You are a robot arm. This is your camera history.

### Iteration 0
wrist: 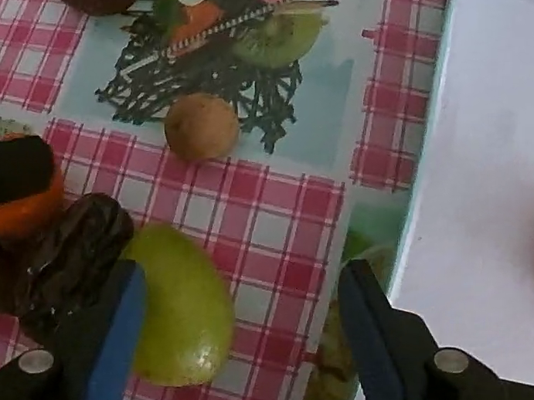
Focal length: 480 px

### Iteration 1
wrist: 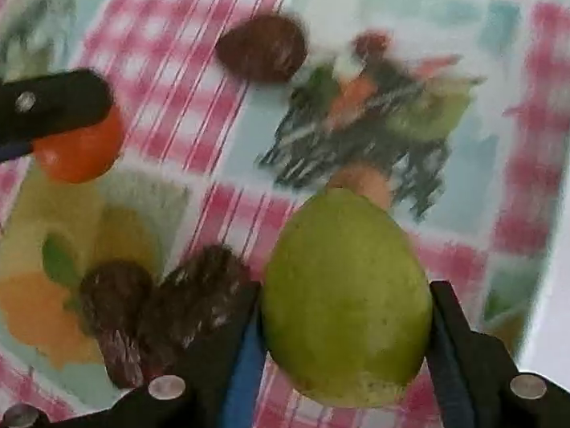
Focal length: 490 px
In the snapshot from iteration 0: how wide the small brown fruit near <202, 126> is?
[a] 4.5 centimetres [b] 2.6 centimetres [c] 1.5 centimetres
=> b
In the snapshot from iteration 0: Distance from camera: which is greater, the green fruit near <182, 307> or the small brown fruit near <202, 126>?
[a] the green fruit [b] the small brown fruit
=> b
